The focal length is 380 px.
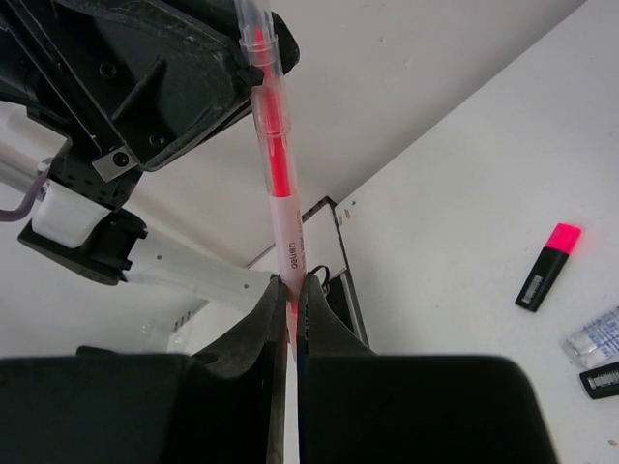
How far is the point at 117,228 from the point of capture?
482mm

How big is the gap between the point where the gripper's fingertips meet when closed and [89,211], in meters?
0.30

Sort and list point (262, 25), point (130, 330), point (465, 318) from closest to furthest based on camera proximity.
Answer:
point (262, 25), point (465, 318), point (130, 330)

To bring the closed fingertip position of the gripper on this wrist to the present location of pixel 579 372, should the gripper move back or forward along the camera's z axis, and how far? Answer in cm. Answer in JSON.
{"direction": "forward", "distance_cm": 20.6}

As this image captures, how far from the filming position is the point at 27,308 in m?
0.97

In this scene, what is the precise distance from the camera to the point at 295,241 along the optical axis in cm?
12.8

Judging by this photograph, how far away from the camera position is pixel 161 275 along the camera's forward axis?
492 millimetres

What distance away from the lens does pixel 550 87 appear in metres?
0.55

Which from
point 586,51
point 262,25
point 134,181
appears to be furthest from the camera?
point 586,51

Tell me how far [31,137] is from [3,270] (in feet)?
1.33

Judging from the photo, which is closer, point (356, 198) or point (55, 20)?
point (55, 20)

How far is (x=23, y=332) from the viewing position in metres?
1.03

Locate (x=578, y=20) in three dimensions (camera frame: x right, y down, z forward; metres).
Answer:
(0.404, -0.323, 0.570)

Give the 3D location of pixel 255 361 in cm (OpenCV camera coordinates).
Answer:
(-1.0, 2.3, 7.0)

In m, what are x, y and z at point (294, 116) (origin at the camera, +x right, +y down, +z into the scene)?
(-0.031, -0.216, 0.699)

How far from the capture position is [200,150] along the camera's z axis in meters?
0.72

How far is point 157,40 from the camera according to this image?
0.11 m

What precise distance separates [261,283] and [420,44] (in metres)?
0.47

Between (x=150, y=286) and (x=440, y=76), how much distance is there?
2.658 feet

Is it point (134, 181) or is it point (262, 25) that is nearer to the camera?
point (262, 25)

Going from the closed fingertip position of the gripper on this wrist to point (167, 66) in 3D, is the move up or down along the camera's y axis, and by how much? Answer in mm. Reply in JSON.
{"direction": "up", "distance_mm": 71}

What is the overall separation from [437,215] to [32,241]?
0.53m

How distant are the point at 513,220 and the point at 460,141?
19.4 centimetres

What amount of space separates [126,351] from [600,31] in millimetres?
1289

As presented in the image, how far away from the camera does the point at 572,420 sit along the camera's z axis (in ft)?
1.12

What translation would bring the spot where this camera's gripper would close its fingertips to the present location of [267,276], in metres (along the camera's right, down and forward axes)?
(-0.055, 0.039, 0.377)
